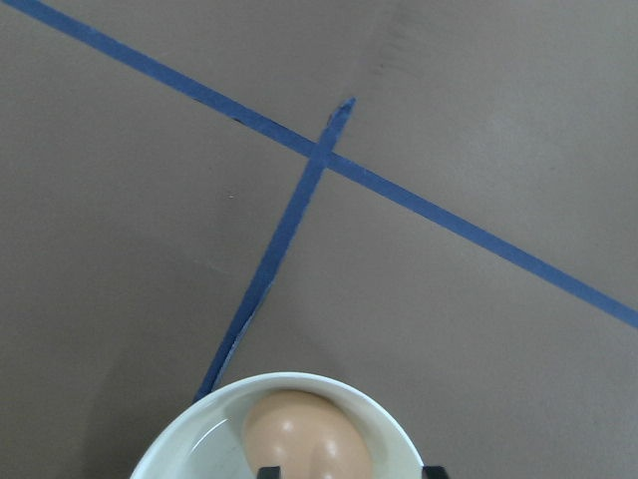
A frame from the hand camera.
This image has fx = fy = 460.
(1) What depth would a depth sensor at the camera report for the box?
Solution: No box in view, so I can't say.
